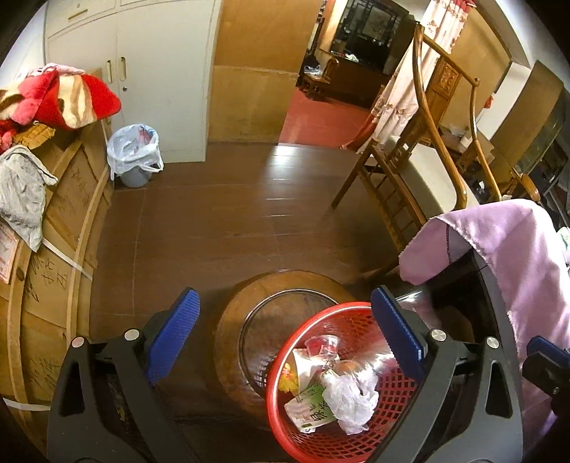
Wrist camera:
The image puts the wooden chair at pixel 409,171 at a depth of 67cm.
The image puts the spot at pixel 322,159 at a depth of 142cm.
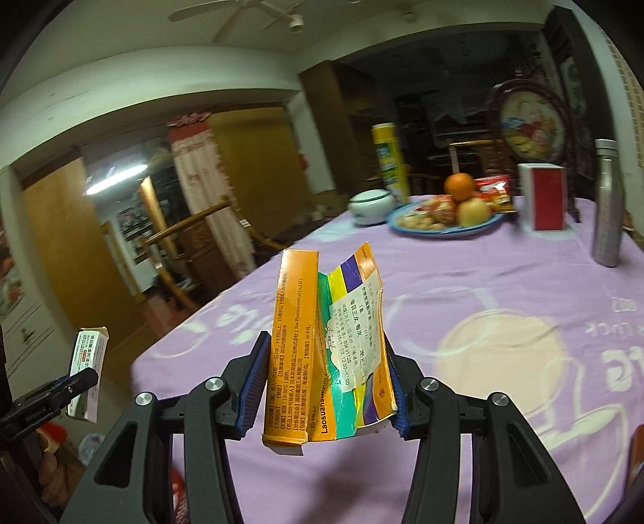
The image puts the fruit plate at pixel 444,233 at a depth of 47cm.
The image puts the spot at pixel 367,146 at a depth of 248cm.
